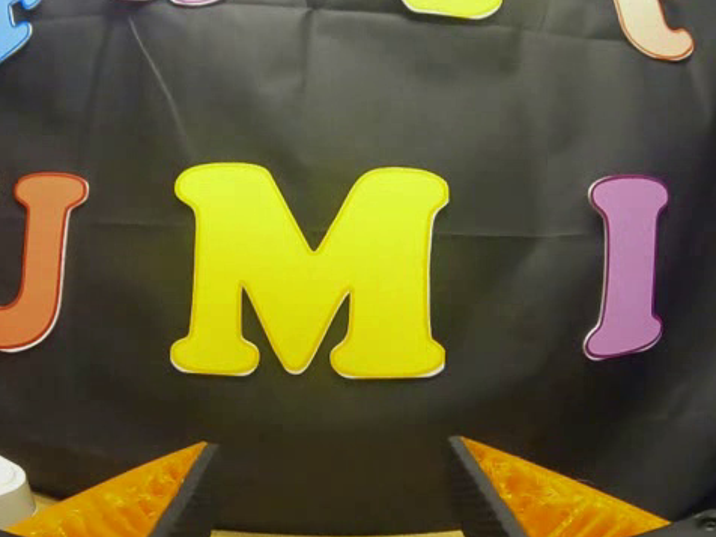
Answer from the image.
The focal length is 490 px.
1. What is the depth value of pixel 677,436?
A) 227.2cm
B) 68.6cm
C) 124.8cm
B) 68.6cm
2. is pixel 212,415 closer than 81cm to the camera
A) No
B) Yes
B) Yes
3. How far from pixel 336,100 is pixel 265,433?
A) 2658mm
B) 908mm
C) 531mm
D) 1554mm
C) 531mm
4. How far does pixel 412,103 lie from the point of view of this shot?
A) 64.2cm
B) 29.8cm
A) 64.2cm
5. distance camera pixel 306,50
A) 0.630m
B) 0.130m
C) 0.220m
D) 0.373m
A) 0.630m
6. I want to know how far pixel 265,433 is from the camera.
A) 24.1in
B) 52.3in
A) 24.1in
